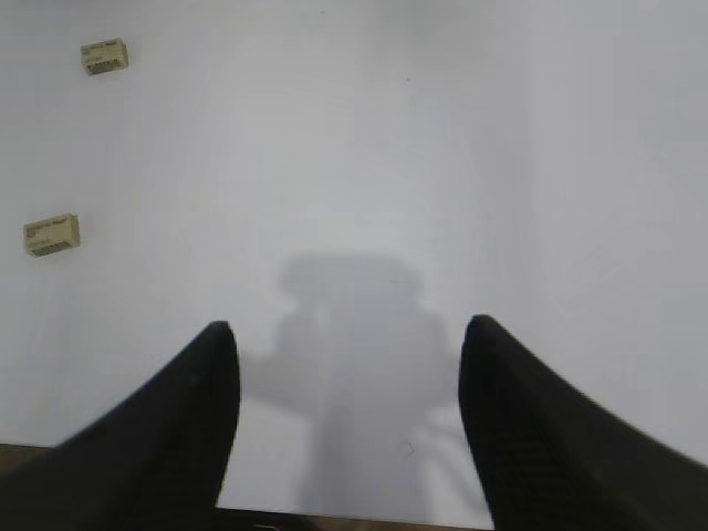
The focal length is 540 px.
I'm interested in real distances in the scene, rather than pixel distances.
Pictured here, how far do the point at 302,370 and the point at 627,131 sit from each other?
272 mm

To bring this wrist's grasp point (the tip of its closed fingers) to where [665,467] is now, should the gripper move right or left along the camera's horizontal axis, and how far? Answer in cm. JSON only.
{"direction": "right", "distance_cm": 3.9}

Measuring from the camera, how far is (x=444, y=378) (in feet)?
1.048

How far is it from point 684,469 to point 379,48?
0.393 m

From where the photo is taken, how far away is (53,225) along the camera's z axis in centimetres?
36.4

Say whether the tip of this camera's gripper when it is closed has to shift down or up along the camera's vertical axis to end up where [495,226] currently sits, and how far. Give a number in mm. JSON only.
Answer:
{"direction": "up", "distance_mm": 38}

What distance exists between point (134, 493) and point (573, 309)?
0.308 meters

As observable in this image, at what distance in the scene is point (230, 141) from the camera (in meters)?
0.393

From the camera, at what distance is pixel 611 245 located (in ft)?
1.132

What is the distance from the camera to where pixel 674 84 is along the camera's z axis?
38.9 cm

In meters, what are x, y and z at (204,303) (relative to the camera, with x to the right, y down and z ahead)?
(-0.097, 0.037, 0.347)

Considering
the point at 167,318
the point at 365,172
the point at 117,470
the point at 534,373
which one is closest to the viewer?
the point at 117,470

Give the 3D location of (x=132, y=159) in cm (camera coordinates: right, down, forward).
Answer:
(-16.1, -6.1, 39.2)

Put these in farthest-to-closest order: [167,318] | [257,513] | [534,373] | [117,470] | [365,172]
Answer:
[365,172]
[167,318]
[257,513]
[534,373]
[117,470]

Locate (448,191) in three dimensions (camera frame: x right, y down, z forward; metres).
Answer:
(0.062, -0.036, 0.366)

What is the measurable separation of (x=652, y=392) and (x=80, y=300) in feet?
1.155

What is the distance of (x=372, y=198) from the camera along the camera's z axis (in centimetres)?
36.7

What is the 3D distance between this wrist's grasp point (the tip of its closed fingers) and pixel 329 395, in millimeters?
209

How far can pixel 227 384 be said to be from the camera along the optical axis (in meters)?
0.110

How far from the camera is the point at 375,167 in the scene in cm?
37.7

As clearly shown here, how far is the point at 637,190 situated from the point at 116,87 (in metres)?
0.382

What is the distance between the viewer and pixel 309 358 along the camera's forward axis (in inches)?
12.95

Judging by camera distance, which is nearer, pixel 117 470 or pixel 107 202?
pixel 117 470

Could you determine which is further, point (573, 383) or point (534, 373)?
point (573, 383)

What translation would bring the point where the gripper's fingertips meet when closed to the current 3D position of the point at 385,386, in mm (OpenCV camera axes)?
(18, 58, 199)

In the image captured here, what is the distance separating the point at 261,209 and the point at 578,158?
8.57 inches
